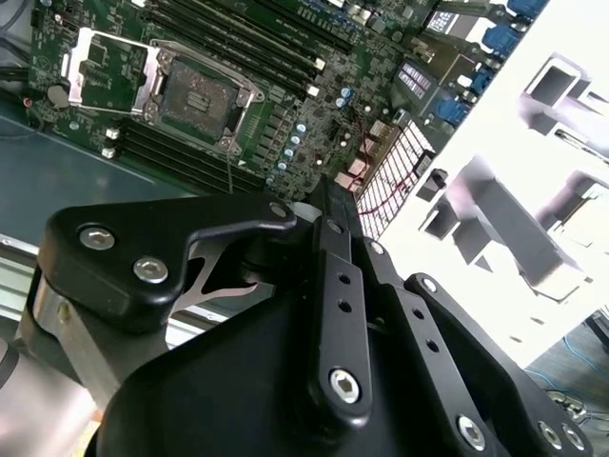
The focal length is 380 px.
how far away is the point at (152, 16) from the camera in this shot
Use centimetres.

29.8 cm.

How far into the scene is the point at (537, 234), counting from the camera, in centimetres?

29.9 cm.

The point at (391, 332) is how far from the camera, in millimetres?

90 mm.

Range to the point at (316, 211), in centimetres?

13.5 cm.

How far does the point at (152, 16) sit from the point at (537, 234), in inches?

13.9 in.

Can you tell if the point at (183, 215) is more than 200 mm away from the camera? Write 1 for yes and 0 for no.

0

